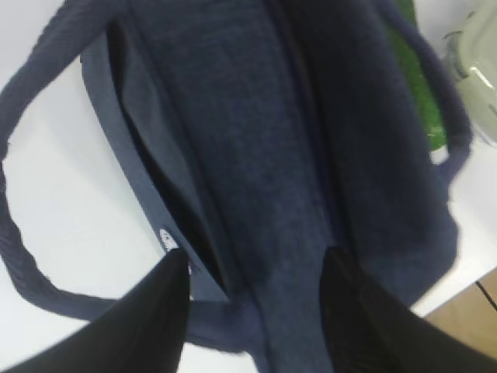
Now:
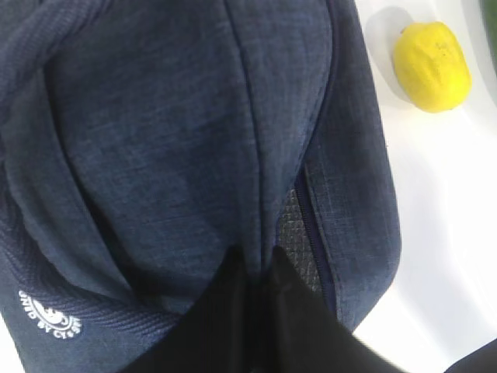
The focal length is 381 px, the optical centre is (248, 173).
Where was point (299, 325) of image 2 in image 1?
on the gripper
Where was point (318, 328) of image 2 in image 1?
on the gripper
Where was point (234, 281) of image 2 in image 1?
on the gripper
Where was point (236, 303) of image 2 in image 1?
on the gripper
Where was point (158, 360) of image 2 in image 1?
on the gripper
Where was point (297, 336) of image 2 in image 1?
on the gripper
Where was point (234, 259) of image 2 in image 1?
on the gripper
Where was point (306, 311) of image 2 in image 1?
on the gripper
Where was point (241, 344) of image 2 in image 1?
on the gripper
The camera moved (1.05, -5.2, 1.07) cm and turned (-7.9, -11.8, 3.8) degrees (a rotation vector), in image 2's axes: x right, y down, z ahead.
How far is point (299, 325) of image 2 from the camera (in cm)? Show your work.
In image 1: it moves with the camera, so can't triangulate
Depth ≈ 7.6 cm
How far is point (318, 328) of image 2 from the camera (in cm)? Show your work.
In image 1: it moves with the camera, so can't triangulate
Depth ≈ 7.5 cm
